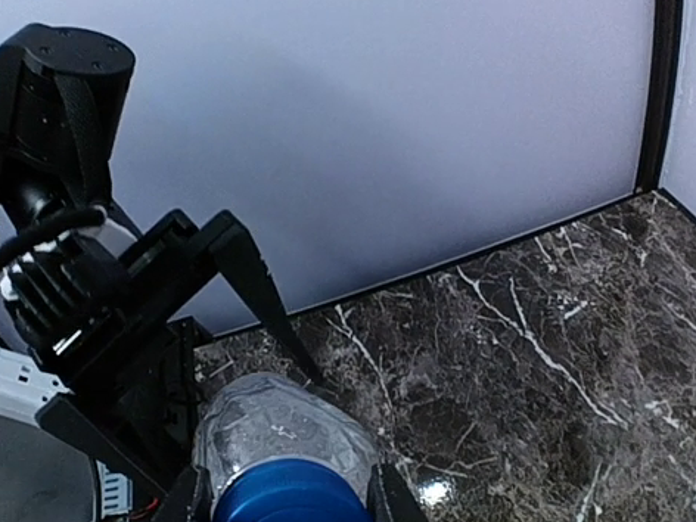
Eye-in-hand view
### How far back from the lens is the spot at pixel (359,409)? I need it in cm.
~51.8 cm.

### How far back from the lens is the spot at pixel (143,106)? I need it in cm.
~45.2 cm.

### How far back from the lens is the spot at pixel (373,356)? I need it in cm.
~56.6 cm.

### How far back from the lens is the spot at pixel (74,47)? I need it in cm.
~19.7 cm.

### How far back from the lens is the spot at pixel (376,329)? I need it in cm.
~59.3 cm.

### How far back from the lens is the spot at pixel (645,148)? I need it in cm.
~67.3 cm.

